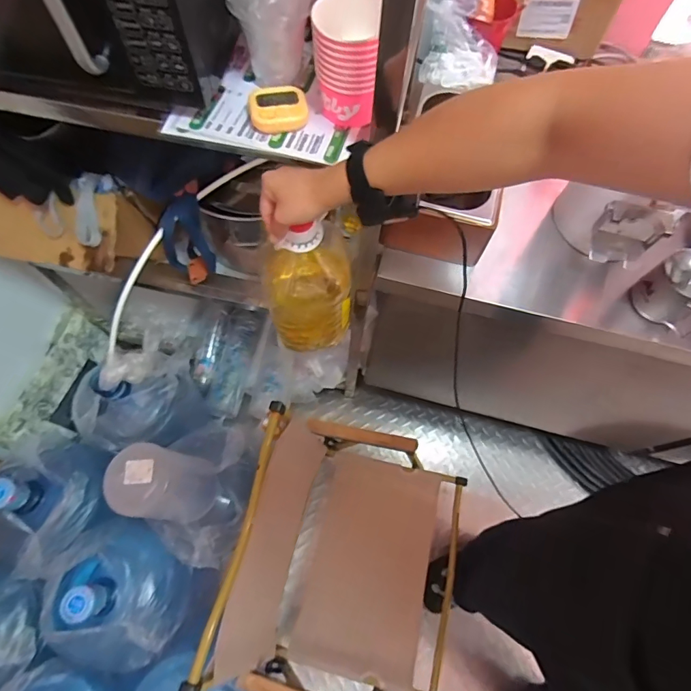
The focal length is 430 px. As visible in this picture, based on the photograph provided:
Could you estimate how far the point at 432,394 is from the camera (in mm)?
1264

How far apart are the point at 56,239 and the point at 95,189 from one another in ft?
0.377

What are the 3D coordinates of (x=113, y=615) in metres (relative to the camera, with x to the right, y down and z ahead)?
(-0.432, 0.504, 0.811)

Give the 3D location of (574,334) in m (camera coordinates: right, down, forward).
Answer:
(0.376, -0.018, 0.713)

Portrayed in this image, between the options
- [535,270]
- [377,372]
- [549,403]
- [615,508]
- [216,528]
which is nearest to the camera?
[615,508]

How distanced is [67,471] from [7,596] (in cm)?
24.7

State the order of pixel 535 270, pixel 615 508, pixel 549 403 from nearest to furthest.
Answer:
pixel 615 508 < pixel 535 270 < pixel 549 403

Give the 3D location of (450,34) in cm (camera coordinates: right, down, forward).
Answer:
(18.3, -54.1, 75.6)

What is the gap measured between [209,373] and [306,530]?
0.532 meters

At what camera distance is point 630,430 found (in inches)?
44.32

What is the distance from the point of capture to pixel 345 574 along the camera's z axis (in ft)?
3.371

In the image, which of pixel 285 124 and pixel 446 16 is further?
pixel 446 16

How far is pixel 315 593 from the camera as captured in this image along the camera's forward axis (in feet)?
3.312

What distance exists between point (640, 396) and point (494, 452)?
46.6cm

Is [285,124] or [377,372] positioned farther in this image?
[377,372]

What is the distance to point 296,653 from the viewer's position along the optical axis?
948 millimetres

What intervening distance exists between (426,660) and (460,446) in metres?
0.574

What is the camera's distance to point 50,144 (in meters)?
0.741

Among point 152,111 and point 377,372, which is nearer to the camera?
point 152,111

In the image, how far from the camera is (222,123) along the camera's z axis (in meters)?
0.521

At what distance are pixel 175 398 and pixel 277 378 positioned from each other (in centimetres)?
26.1

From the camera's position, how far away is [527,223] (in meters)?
0.808

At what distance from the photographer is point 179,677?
0.827 m
